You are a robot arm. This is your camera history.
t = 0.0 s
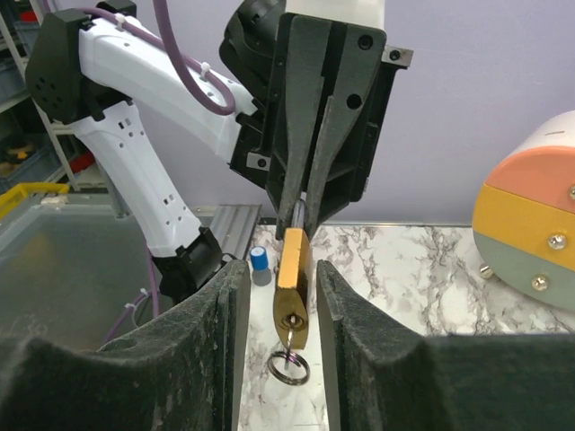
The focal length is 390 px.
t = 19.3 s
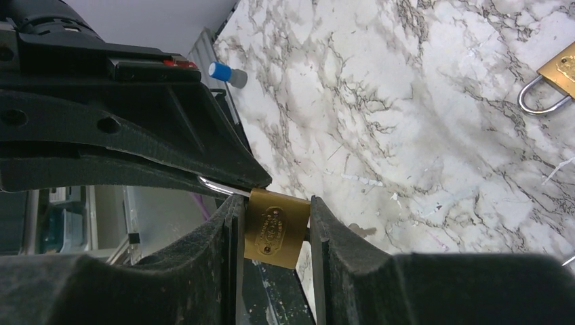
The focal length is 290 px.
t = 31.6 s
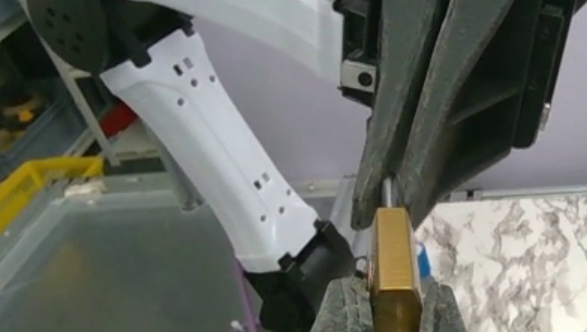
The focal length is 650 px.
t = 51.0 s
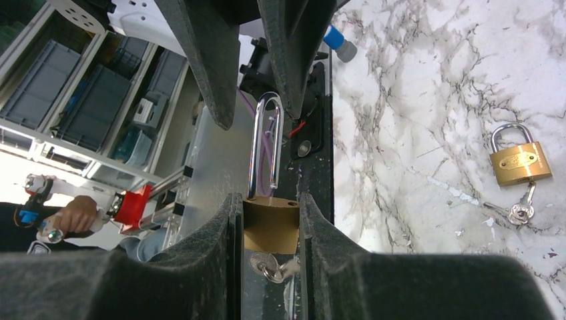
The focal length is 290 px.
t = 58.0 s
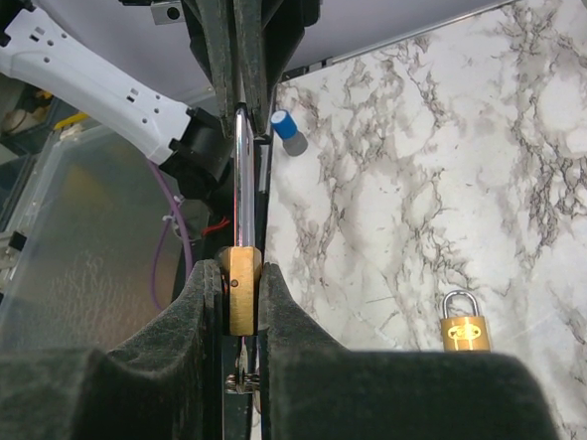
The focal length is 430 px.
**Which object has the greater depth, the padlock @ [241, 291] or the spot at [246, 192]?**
the spot at [246, 192]

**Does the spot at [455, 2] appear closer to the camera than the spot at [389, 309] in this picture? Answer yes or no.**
no

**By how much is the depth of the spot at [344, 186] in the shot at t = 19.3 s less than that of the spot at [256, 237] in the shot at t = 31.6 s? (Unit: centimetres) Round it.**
17 centimetres

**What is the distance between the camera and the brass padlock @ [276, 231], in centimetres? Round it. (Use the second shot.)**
approximately 15 centimetres

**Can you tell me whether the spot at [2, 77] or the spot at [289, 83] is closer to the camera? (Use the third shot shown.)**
the spot at [289, 83]

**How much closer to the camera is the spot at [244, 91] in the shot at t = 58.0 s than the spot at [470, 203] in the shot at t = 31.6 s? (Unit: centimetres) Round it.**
62 centimetres

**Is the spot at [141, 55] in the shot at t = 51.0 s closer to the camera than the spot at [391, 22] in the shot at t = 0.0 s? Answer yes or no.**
no

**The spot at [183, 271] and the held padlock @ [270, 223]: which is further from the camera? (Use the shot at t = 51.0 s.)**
the held padlock @ [270, 223]

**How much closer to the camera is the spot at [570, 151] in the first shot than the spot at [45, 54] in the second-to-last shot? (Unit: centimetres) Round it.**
132 centimetres

